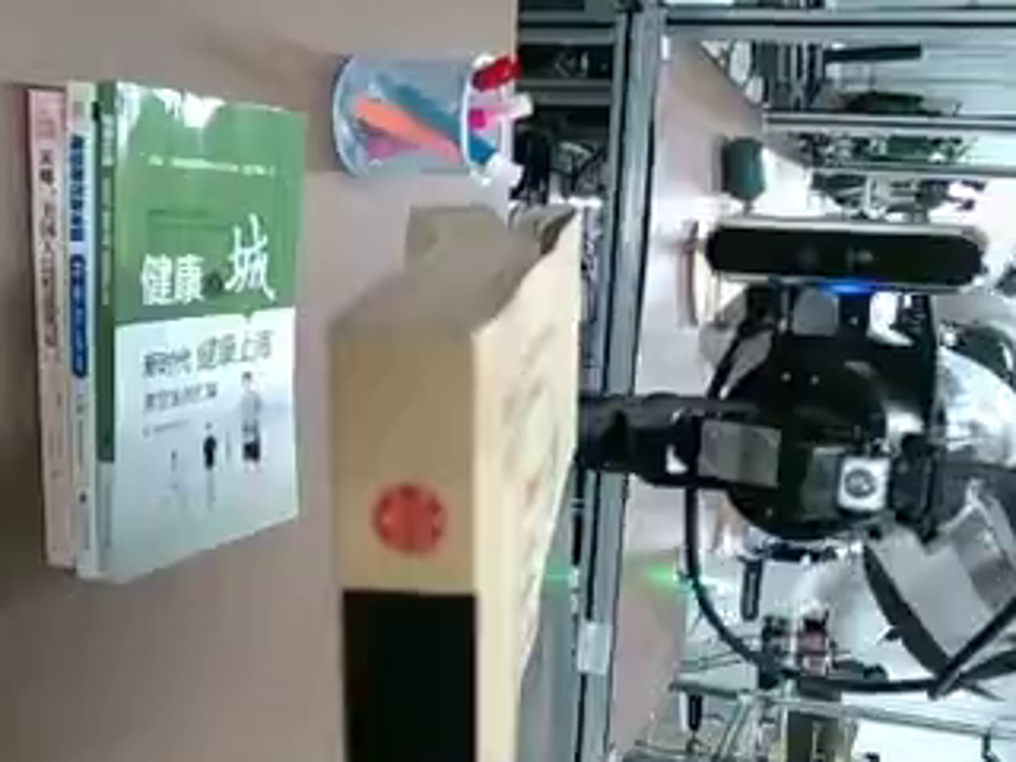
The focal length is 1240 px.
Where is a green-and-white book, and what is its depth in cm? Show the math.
Position in the image: (198, 176)
Edge pixels: (194, 555), (200, 97)
Apparent size = sqrt((200 - 194)^2 + (555 - 97)^2) = 458 px
Real size ≈ 23.6 cm
Depth = focal length * real size / apparent size = 1240 * 23.6 / 458 = 63.9 cm
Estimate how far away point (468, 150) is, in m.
0.832
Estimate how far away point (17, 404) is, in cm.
57.8
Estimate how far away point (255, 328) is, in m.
0.690
